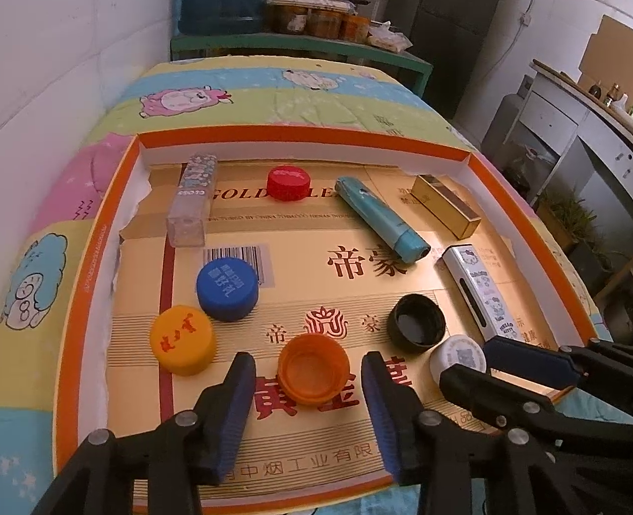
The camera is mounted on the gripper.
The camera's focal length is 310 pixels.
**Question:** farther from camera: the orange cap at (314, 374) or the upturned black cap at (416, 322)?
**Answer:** Between the upturned black cap at (416, 322) and the orange cap at (314, 374), the one that lies farther from the camera is the upturned black cap.

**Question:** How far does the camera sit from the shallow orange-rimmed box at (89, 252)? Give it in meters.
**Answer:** From where the picture was taken, the shallow orange-rimmed box at (89, 252) is about 0.116 meters away.

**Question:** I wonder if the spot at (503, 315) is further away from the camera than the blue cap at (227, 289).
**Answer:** yes

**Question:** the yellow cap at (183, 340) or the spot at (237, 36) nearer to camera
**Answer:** Looking at the yellow cap at (183, 340) and the spot at (237, 36), what sits nearer the lens is the yellow cap at (183, 340).

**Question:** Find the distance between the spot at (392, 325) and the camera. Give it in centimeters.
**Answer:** Looking through the camera, the spot at (392, 325) is about 14.6 centimeters away.

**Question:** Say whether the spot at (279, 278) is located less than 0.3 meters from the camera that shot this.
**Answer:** yes

